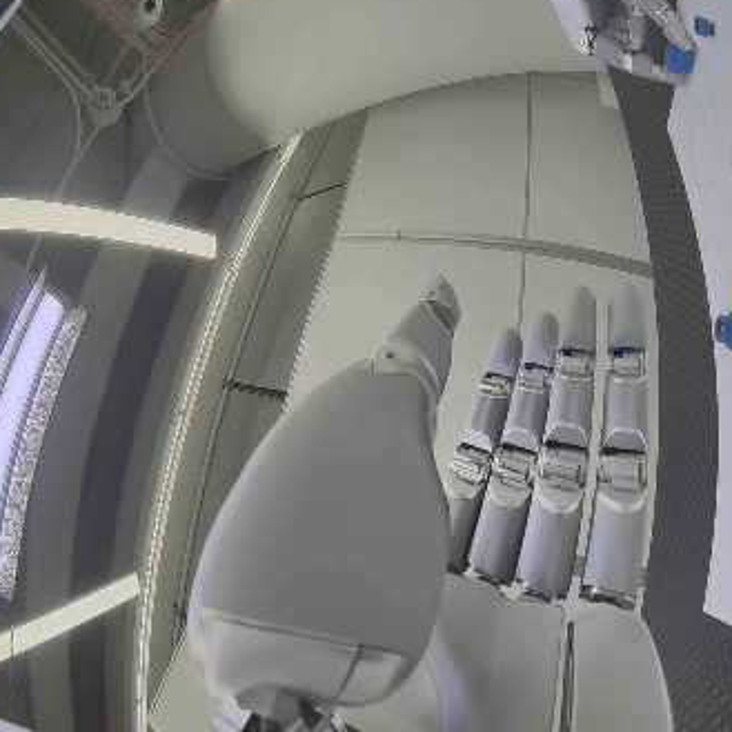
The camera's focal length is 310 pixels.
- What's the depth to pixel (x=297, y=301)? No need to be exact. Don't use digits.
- Fifty-one inches.
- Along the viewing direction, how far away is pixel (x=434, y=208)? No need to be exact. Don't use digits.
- Thirty-six inches.
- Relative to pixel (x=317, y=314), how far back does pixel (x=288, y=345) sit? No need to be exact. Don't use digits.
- Ten inches.
